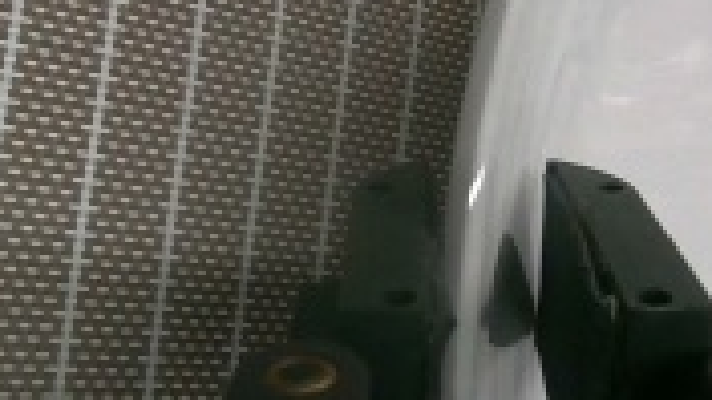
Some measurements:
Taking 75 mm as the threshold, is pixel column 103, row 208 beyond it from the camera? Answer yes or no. Yes.
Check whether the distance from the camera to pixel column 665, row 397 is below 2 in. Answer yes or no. No.
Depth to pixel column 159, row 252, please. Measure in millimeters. 133 mm.
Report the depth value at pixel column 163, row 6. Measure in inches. 5.2 in.
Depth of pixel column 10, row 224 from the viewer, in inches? 4.9 in.
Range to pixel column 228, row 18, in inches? 5.4 in.
